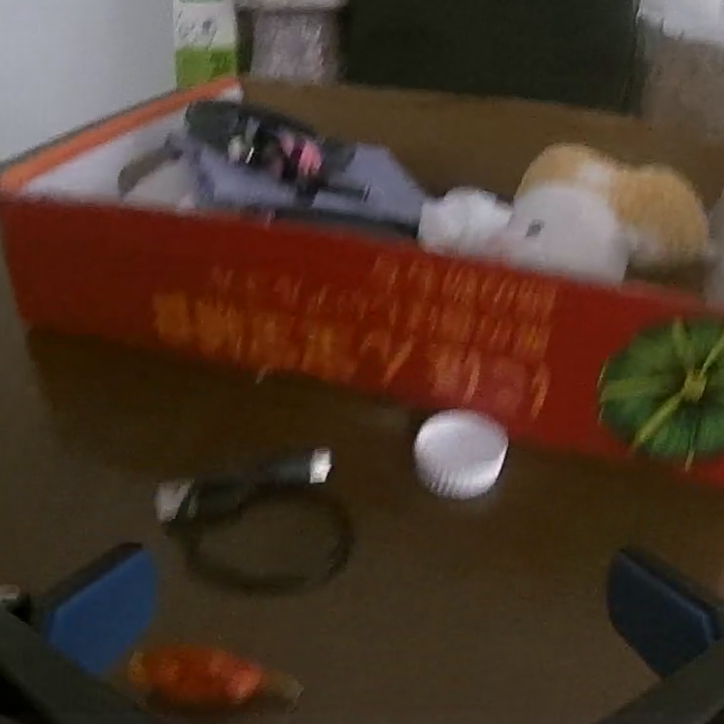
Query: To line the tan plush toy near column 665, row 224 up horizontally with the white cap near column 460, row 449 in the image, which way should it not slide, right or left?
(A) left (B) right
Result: (B) right
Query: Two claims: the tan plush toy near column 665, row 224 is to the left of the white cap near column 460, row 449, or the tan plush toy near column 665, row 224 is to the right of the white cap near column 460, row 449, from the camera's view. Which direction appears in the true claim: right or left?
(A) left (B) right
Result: (B) right
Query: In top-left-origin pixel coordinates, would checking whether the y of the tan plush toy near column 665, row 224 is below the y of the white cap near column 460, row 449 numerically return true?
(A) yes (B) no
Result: (A) yes
